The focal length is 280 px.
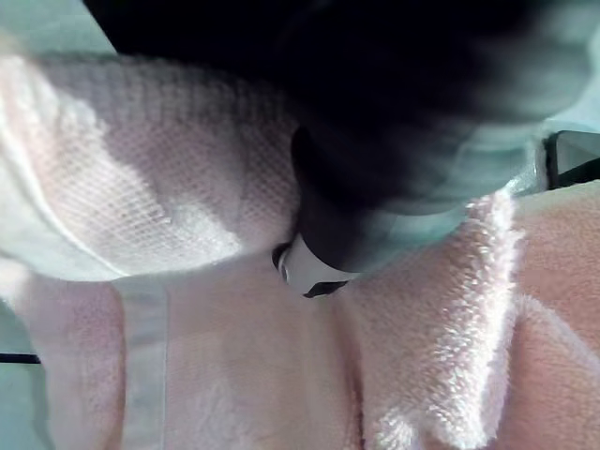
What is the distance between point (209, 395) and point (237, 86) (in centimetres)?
12.9

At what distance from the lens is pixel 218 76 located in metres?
0.080

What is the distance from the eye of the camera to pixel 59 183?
3.29 inches

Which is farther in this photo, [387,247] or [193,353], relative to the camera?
[193,353]

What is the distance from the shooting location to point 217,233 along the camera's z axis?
89mm

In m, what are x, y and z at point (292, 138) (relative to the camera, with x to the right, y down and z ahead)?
(-0.004, -0.026, 0.076)

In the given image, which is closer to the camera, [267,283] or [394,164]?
[394,164]

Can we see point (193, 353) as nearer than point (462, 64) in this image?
No

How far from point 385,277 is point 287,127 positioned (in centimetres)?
5.1

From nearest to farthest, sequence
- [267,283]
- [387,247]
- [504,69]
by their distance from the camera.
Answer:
1. [504,69]
2. [387,247]
3. [267,283]

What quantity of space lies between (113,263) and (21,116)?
50mm

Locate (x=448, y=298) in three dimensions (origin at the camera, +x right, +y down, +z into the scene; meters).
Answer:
(0.037, 0.017, 0.073)

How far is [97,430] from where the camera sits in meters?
0.129

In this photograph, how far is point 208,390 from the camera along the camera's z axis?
0.130m

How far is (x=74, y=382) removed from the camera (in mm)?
134

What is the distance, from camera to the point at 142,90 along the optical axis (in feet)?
0.264

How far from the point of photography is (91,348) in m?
0.134

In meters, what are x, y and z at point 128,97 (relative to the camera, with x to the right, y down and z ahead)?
(-0.051, -0.039, 0.080)

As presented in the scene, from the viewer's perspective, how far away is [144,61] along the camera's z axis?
76 mm

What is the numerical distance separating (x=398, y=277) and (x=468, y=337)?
0.074 feet

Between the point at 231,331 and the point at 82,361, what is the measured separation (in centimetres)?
7.4

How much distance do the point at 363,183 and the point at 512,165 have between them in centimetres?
3.3

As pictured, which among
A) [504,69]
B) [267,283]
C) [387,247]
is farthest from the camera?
[267,283]
